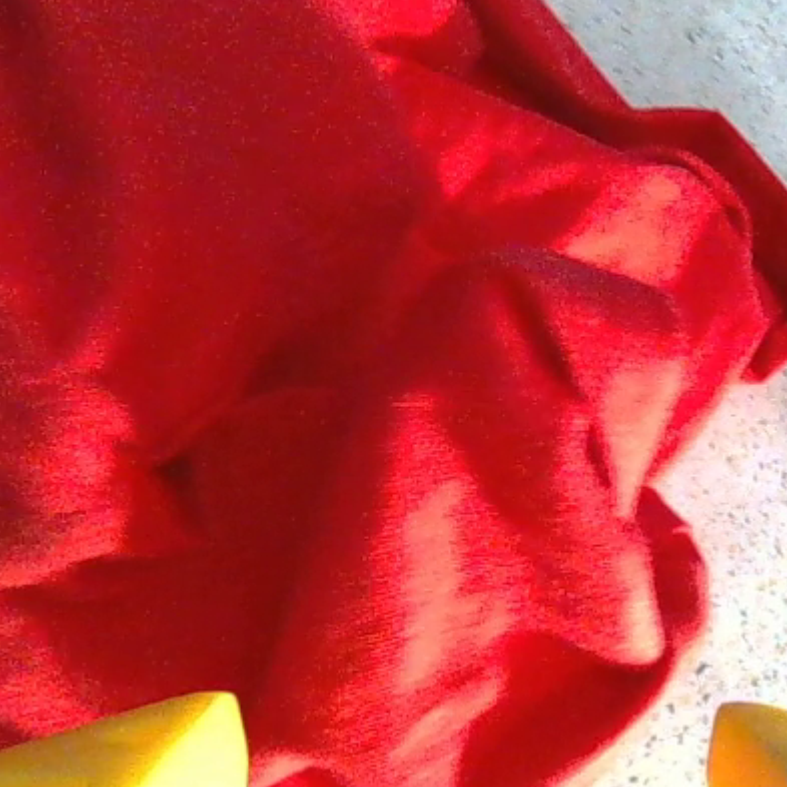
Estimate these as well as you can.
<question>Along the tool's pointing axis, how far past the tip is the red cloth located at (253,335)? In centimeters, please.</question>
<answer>3.6 cm</answer>
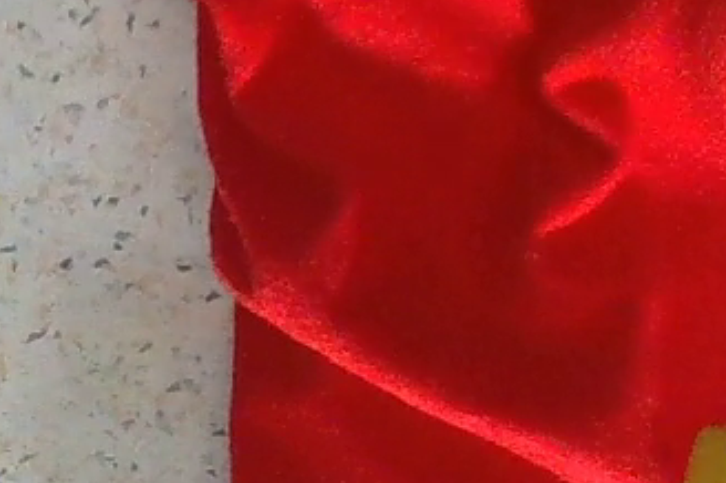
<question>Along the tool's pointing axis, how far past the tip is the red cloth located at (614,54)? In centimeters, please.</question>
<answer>7.7 cm</answer>
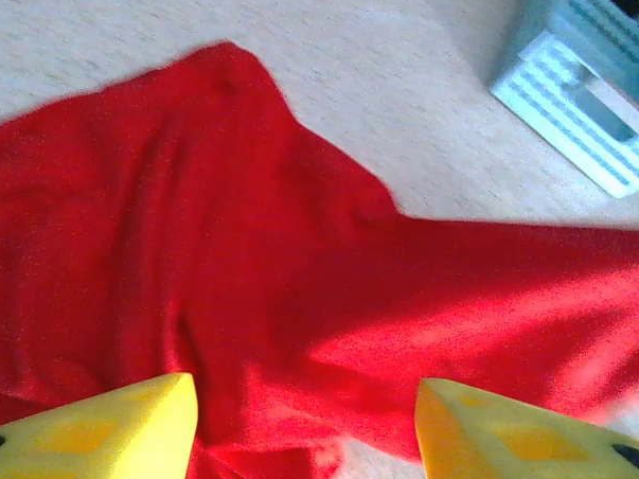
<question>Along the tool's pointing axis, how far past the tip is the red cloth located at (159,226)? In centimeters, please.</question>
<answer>13.4 cm</answer>
